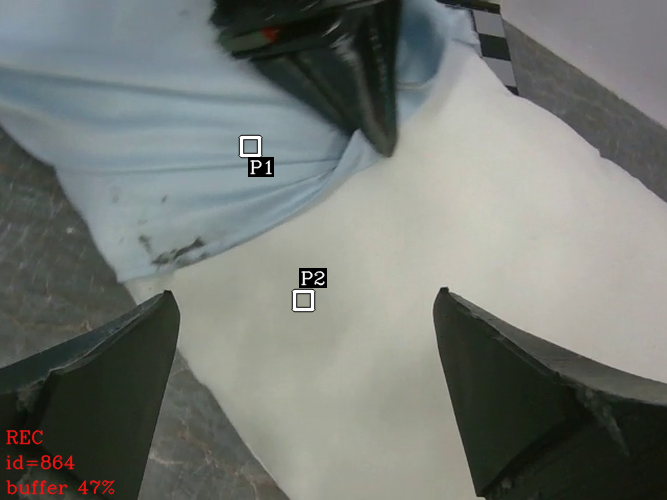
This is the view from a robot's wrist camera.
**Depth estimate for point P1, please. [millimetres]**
219 millimetres

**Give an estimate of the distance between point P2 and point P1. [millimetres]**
81 millimetres

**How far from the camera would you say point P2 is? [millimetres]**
227 millimetres

